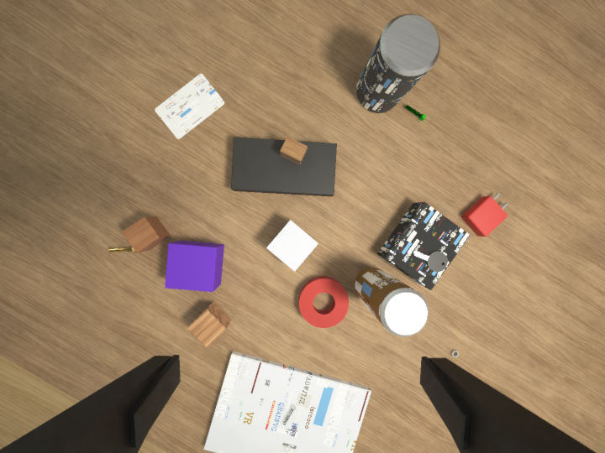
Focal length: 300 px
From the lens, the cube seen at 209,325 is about 40 centimetres away.
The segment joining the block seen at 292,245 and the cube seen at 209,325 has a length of 16 centimetres.
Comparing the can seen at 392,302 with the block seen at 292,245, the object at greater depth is the block.
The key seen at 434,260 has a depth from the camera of 40 centimetres.
